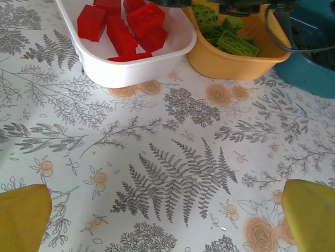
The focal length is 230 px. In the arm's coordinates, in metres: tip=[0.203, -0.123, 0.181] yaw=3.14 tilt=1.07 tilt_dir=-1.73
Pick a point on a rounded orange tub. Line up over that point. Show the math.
Rounded orange tub: pixel (231, 66)
Going straight down, the gripper lands at: (120, 236)
Gap right in the picture ≈ 0.137 m
Gap up in the picture ≈ 0.215 m
Picture right, in the arm's axes = (cos(yaw), sin(yaw)) = (cos(3.14), sin(3.14)) = (-1.000, 0.002)
Picture up, in the arm's axes = (-sin(yaw), cos(yaw)) = (-0.002, -1.000)
Move = gap right × picture right + gap up × picture up = 0.137 × (-1.000, 0.002) + 0.215 × (-0.002, -1.000) = (-0.137, -0.215) m
New position = tip + move = (0.203, -0.123) + (-0.137, -0.215) = (0.066, -0.338) m
Distance to move = √((-0.137)² + (-0.215)²) = 0.255 m
Lined up before the move (within 0.02 m)? 0.255 ≥ 0.02, so no
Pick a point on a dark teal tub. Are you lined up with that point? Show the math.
Dark teal tub: pixel (321, 78)
Going straight down, the gripper lands at: (120, 236)
Gap right in the picture ≈ 0.300 m
Gap up in the picture ≈ 0.224 m
Picture right, in the arm's axes = (cos(yaw), sin(yaw)) = (cos(3.14), sin(3.14)) = (-1.000, 0.002)
Picture up, in the arm's axes = (-sin(yaw), cos(yaw)) = (-0.002, -1.000)
Move = gap right × picture right + gap up × picture up = 0.300 × (-1.000, 0.002) + 0.224 × (-0.002, -1.000) = (-0.300, -0.223) m
New position = tip + move = (0.203, -0.123) + (-0.300, -0.223) = (-0.097, -0.346) m
Distance to move = √((-0.300)² + (-0.223)²) = 0.374 m
Lined up (within 0.02 m)? 0.374 ≥ 0.02, so no
